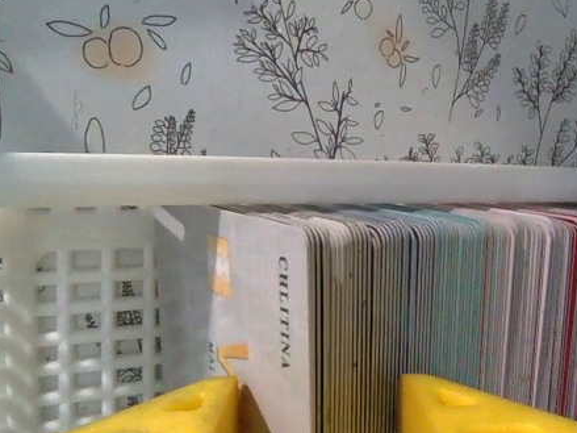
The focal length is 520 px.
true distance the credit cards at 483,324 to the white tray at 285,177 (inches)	1.9
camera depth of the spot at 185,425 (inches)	2.9
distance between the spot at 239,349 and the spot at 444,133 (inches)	3.8
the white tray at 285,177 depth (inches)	3.7
